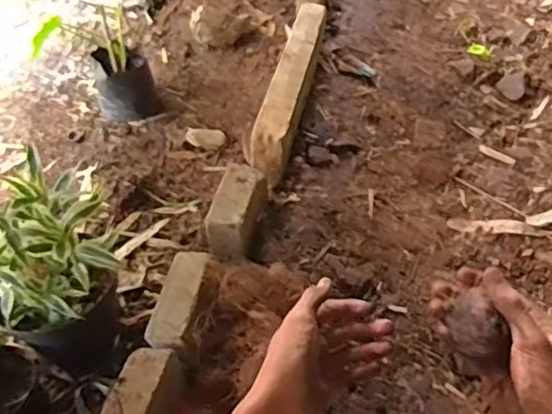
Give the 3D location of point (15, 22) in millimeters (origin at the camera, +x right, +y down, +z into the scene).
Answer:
(-804, -578, 1953)

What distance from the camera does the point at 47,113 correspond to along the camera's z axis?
163.1cm

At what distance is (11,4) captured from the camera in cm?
198.8

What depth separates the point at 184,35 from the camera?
6.211ft

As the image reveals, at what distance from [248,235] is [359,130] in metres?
0.46

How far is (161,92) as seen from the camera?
1.68 m

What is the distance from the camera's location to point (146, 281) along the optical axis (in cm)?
127.5

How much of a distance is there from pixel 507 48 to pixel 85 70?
1173 mm

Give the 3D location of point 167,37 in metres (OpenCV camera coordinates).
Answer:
(-0.325, -0.517, 1.872)

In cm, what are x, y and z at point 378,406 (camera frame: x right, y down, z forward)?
(17.5, 33.1, 108.1)

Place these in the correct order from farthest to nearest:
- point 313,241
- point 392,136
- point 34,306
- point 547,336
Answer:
point 392,136
point 313,241
point 34,306
point 547,336

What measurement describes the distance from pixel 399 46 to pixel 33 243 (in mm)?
1168

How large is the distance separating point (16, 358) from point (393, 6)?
142.0 cm

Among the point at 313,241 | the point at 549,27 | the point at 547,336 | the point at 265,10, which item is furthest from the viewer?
the point at 265,10

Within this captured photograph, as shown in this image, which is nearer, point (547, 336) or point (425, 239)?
point (547, 336)

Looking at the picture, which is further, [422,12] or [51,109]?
[422,12]

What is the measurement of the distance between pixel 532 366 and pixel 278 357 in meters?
0.18

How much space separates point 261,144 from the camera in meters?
1.36

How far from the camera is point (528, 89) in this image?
1.56 metres

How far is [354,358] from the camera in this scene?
55.7 centimetres

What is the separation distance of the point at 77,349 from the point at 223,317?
0.28m

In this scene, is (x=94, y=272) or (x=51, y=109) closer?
(x=94, y=272)

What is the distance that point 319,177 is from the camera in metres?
1.43
